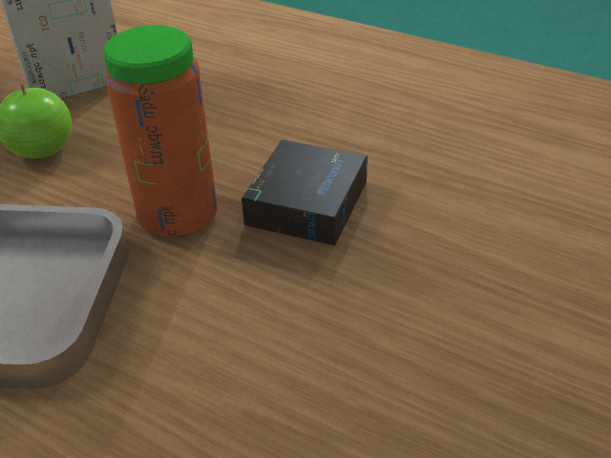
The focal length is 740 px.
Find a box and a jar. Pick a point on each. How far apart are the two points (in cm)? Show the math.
Box: pixel (305, 192), depth: about 55.4 cm
Jar: pixel (161, 128), depth: about 49.2 cm
Gap in the image plane: about 10.3 cm
Depth gap = 55.4 - 49.2 = 6.2 cm
Total distance = sqrt(gap in the image plane^2 + depth gap^2) = sqrt(10.3^2 + 6.2^2) = 12.0 cm
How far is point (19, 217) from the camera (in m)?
0.558
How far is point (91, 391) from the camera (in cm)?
45.6
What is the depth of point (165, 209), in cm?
53.7
